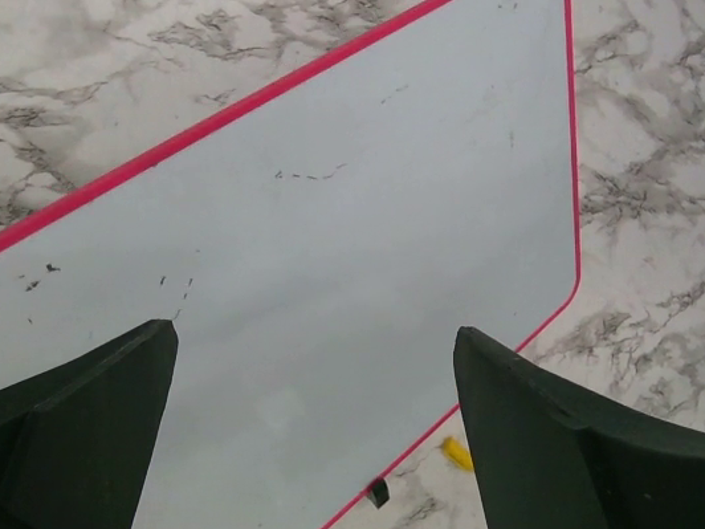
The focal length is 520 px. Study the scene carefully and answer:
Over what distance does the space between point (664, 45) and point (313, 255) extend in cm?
56.8

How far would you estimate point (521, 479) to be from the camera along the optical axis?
3.83 inches

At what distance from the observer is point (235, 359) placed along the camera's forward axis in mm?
277

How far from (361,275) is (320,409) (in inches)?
3.61

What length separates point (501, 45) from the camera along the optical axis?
319 mm

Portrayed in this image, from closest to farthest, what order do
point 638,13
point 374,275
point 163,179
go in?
point 163,179 → point 374,275 → point 638,13

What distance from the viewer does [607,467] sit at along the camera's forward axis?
2.66 inches

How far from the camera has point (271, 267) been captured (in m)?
0.270

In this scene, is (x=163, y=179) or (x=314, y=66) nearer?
(x=163, y=179)

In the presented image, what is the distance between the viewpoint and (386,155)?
0.961 ft

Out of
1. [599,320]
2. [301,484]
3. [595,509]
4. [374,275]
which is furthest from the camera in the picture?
[599,320]

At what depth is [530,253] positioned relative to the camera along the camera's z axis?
0.417 m

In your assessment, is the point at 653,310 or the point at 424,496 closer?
the point at 424,496

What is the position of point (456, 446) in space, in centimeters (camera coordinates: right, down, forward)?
(9.0, 15.8, 45.2)

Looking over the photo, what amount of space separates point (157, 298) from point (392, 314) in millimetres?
159

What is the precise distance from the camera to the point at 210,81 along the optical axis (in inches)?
16.15

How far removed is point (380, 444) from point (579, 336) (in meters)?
0.256

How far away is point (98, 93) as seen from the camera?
37.7 cm

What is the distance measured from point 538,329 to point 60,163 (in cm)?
41.0

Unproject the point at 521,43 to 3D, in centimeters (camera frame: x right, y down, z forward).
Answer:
(10.5, -13.8, 32.9)

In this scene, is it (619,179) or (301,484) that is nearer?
(301,484)

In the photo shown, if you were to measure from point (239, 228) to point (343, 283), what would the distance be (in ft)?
0.260

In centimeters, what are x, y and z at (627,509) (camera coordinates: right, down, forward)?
(3.3, 3.0, 6.3)
